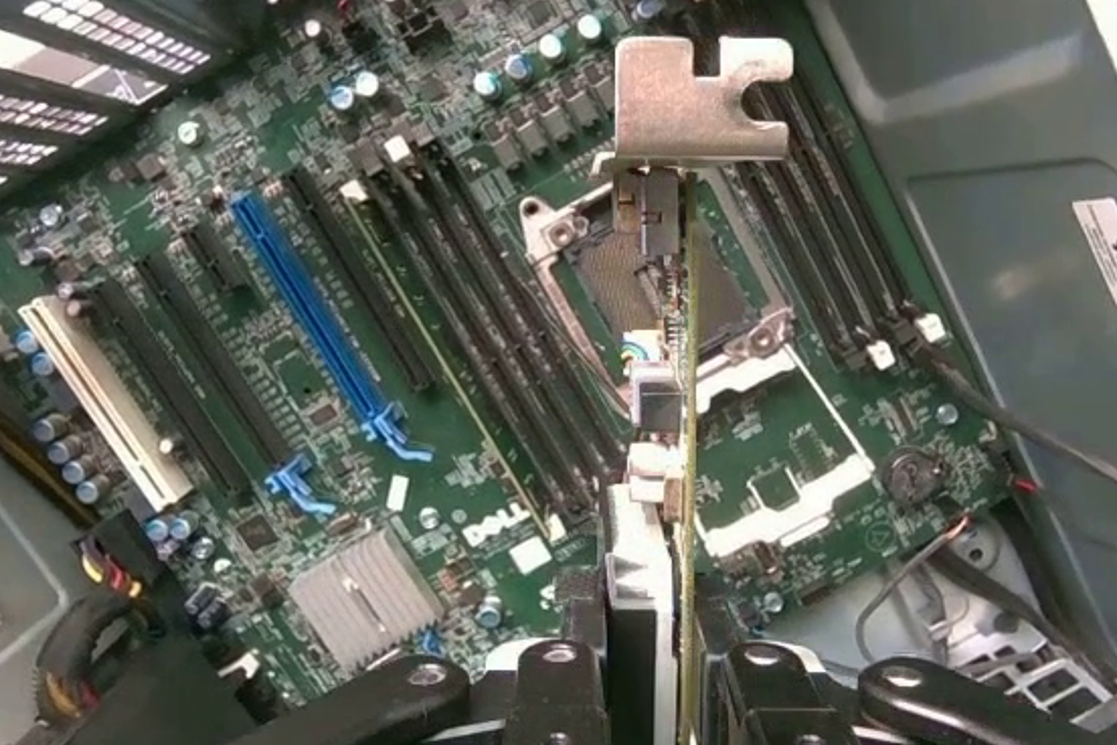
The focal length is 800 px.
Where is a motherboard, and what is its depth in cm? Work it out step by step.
Position in the image: (318, 320)
Edges: (137, 515), (855, 125)
Span in pixels = √((855 − 137)² + (515 − 125)²) = 817 px
Real span ≈ 30.7 cm
Distance from the camera = focal length × real span / span in pixels = 800 × 30.7 / 817 = 30.1 cm
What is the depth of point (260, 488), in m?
0.304
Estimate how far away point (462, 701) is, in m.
0.100
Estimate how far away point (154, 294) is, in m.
0.280
